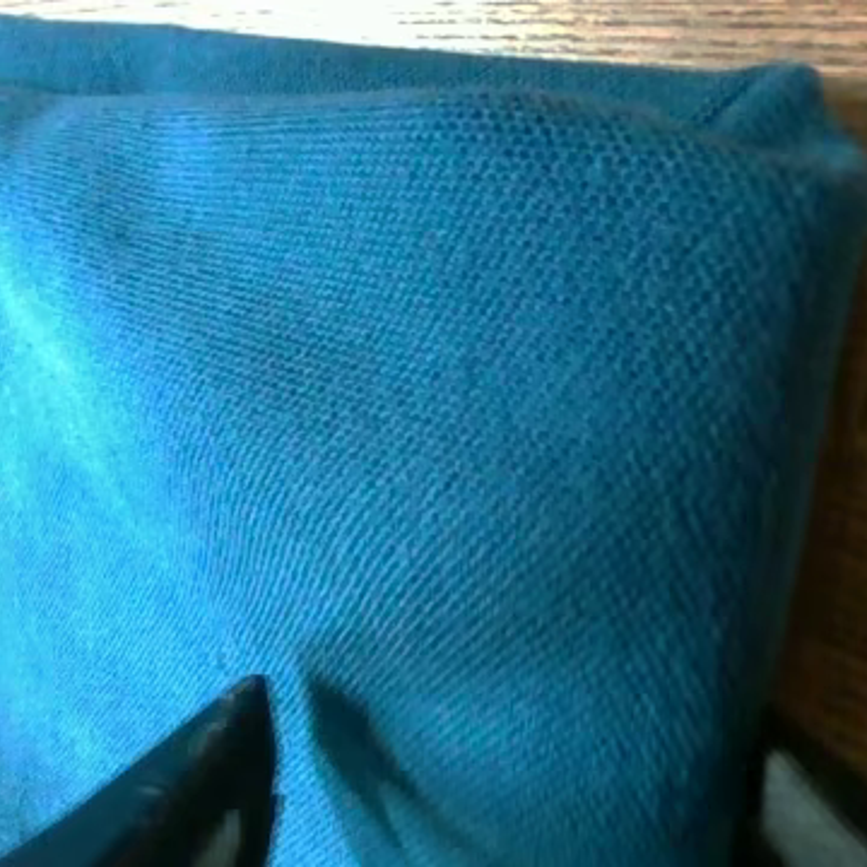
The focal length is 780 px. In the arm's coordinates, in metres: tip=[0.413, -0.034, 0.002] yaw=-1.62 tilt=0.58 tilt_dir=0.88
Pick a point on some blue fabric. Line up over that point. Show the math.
Blue fabric: pixel (292, 348)
Where the gripper would land: (506, 717)
Error right in the image: about -0.021 m
Error up in the image: about 0.044 m
Image right, in the arm's axes = (cos(yaw), sin(yaw)) = (cos(-1.62), sin(-1.62)) = (-0.049, -0.999)
Image up, in the arm's axes = (-sin(yaw), cos(yaw)) = (0.999, -0.049)
Move = error right * image right + error up * image up = -0.021 * (-0.049, -0.999) + 0.044 * (0.999, -0.049) = (0.045, 0.019) m
New position = tip + move = (0.413, -0.034) + (0.045, 0.019) = (0.458, -0.015) m
Length of the move = sqrt(0.045^2 + 0.019^2) = 0.049 m
Lined up before moving (within 0.02 m)? 0.049 >= 0.02, so no
